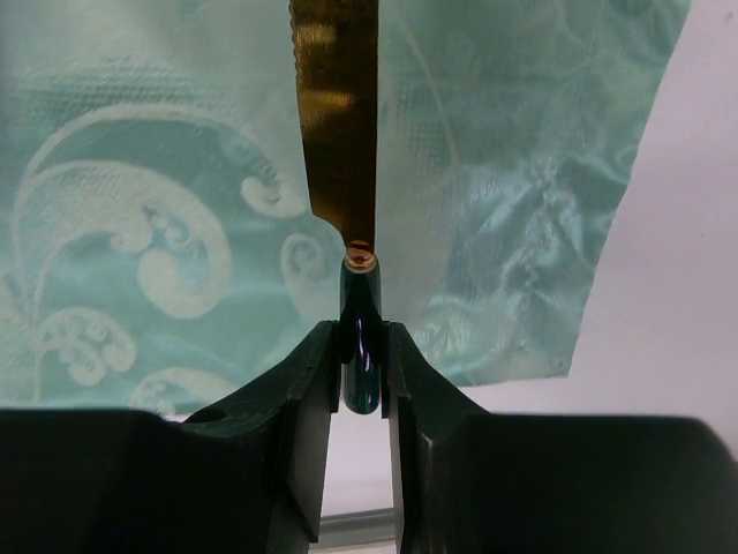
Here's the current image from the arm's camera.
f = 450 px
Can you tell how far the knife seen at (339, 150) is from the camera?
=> 3.9 in.
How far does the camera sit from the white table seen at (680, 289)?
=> 8.9 in.
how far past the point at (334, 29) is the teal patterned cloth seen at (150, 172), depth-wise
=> 2.7 in.
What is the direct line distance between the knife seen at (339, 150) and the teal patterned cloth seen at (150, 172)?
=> 3.4 in.
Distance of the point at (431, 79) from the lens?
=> 5.7 in.
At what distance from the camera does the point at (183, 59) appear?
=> 5.1 in.
